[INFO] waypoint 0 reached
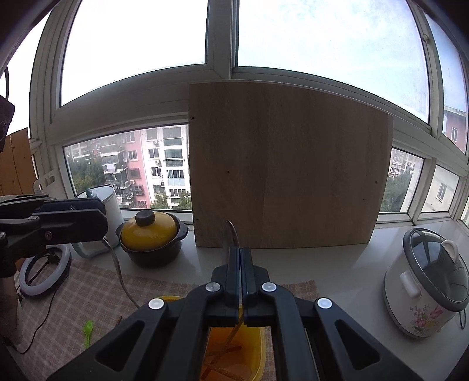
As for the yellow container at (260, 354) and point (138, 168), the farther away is point (138, 168).
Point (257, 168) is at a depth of 39.5 cm.
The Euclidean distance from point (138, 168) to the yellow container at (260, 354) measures 58.4 cm.
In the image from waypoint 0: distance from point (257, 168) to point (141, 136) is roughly 36.7 cm
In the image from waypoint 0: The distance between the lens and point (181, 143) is 48.4 cm.
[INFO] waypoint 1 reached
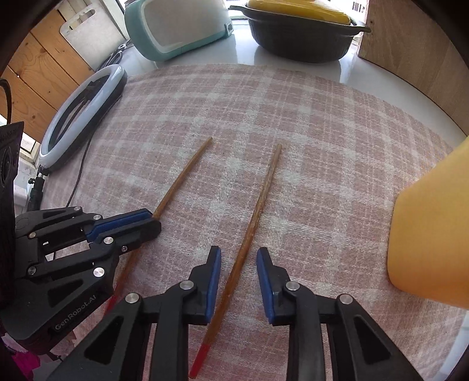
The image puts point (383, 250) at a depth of 11.0 cm.
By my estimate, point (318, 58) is 16.2 cm from the camera.
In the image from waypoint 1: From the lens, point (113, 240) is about 9.7 cm away.
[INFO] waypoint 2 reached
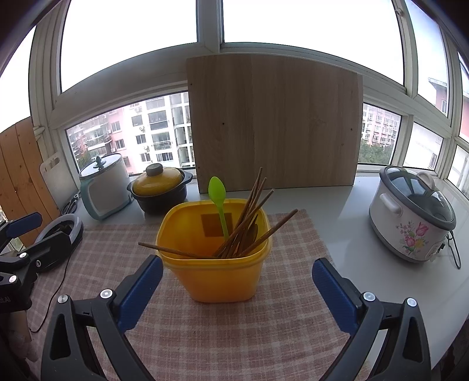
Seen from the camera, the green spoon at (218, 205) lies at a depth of 26.7 cm.
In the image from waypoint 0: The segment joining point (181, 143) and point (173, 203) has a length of 20.5 cm.
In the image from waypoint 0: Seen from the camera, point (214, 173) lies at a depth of 40.2 cm.
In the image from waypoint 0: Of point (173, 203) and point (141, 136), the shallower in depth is point (141, 136).
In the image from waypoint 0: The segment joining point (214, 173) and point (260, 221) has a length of 16.3 cm.
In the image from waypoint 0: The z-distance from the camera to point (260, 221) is 44.6 cm.
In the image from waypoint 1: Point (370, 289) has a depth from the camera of 10.4 cm.
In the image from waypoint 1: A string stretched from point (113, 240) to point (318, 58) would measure 29.6 cm.
